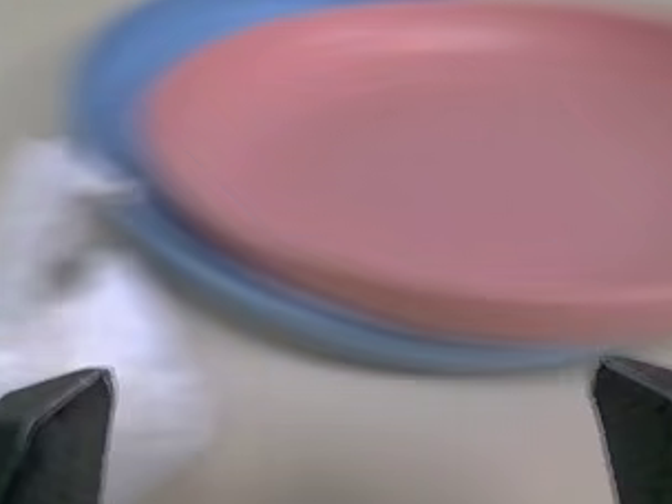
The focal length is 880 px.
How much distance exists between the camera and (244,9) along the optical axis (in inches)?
12.95

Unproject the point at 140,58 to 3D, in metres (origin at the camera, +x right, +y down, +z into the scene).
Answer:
(-0.065, -0.064, 0.293)

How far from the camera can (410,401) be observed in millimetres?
202

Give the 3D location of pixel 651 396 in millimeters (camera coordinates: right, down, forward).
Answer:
(31, 15, 88)

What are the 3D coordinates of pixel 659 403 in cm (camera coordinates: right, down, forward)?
(3.1, 1.5, 8.6)

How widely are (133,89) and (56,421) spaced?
21.9 cm

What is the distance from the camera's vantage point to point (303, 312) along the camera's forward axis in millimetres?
197

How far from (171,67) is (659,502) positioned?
0.748 feet

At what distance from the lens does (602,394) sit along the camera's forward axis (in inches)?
3.97

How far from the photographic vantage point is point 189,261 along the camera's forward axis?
0.665 ft

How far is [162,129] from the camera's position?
253 mm

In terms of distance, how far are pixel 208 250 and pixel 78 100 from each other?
0.272 ft

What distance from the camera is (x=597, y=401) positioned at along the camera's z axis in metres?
0.101

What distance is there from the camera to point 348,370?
0.208 meters

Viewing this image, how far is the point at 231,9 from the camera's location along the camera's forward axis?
0.326 metres
